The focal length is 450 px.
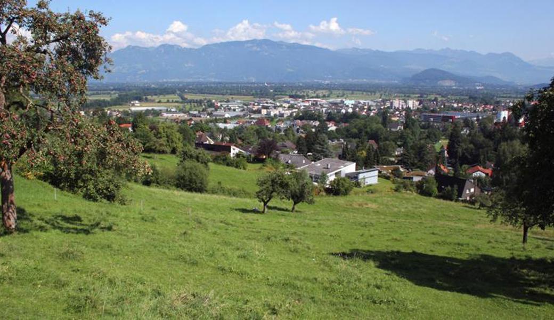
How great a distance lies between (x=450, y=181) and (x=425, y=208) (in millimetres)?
24428

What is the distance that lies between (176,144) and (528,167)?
60.3m

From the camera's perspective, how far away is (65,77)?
12820 millimetres

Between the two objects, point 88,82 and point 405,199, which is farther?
point 405,199

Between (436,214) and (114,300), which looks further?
(436,214)

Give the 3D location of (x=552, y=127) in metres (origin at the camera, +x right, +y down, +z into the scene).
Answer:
(8.25, -0.98, 13.59)

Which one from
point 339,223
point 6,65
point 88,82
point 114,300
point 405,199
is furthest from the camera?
point 405,199

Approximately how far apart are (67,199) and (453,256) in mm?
17767

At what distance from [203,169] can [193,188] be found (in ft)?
7.85

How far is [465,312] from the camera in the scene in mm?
11312

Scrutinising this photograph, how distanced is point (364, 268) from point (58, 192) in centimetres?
1581

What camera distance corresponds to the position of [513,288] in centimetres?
1414

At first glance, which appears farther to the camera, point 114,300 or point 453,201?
point 453,201

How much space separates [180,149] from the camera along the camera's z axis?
68000mm

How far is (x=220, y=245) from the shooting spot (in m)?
16.3

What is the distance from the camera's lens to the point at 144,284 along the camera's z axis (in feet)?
35.2

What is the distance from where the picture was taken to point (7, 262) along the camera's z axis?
10.8 metres

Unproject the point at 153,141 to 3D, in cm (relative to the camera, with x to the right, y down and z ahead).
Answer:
(-1821, -271, 6706)

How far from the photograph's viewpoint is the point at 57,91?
12.8 meters

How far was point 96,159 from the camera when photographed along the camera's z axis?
1331 cm

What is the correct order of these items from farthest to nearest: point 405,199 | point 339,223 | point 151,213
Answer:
point 405,199 → point 339,223 → point 151,213

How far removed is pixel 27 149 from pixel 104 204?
10.4m

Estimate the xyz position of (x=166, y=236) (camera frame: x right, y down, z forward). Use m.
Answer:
(-4.05, 2.81, 16.70)
